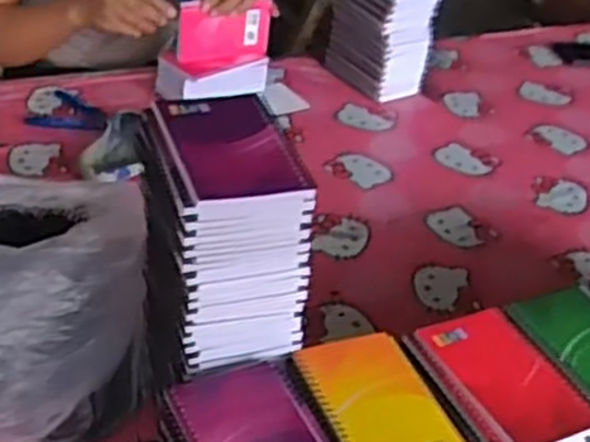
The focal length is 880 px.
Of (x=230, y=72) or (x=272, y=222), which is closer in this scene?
(x=272, y=222)

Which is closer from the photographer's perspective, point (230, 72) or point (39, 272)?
point (39, 272)

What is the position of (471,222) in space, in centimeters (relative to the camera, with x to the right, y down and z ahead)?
(21.5, 0.2, 108.4)

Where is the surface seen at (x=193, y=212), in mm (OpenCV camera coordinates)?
(-65, -5, 558)

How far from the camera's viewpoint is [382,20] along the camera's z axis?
127.9 cm

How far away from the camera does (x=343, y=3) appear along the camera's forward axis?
4.434 ft

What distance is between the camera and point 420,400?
2.101ft

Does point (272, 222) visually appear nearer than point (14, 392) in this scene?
Yes

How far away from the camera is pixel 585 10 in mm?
2461

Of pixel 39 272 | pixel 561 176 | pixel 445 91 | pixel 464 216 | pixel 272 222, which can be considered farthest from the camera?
pixel 445 91

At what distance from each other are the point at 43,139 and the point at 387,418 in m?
0.706

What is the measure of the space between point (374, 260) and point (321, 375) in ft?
1.187

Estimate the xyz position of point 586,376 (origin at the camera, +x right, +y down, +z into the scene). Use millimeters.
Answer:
(222, 119, 679)

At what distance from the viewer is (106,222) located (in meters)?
0.702

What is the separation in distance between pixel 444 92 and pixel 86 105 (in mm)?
546

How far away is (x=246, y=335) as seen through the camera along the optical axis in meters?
0.643

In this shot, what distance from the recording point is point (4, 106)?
1.207m

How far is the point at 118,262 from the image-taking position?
68.9 centimetres

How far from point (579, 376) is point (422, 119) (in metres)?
0.702

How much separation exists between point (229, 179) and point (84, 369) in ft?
0.780

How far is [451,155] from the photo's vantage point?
122.7cm

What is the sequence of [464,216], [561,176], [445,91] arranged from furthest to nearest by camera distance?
[445,91] → [561,176] → [464,216]

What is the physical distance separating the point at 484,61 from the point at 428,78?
0.474 ft
